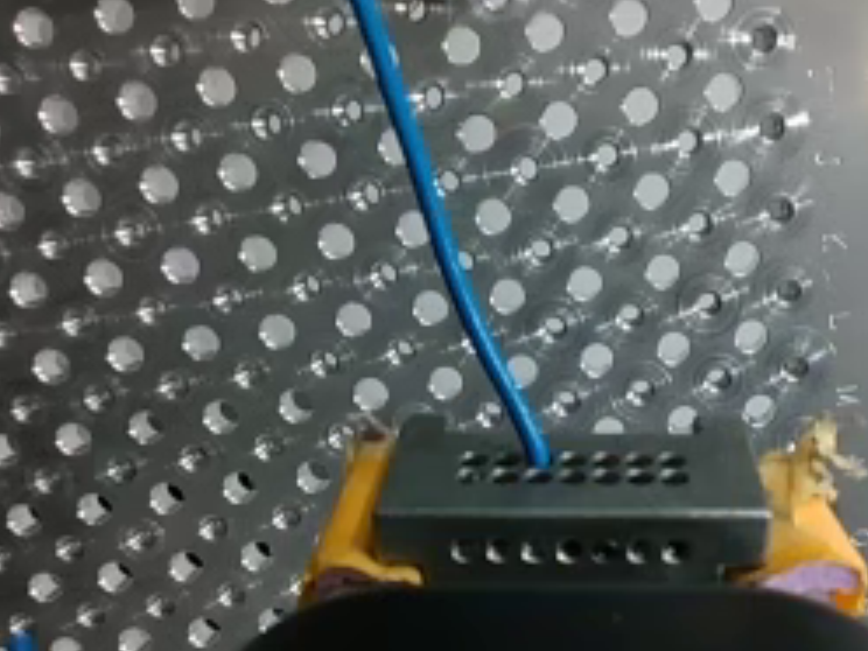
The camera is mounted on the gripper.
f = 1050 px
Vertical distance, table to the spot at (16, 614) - 0.0cm
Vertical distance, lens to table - 26.6cm
